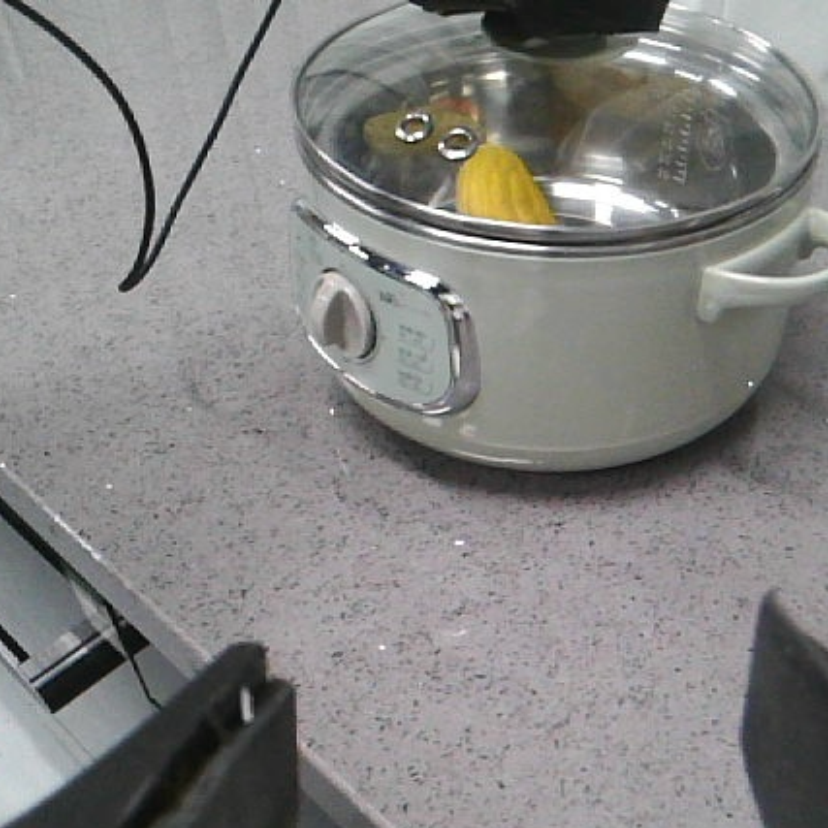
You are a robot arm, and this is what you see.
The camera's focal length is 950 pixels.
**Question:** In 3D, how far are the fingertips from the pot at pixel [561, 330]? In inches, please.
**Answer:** 10.8

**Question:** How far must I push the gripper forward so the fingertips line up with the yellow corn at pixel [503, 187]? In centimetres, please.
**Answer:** 39.4

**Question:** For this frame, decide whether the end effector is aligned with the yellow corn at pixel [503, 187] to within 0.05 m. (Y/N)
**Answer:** Y

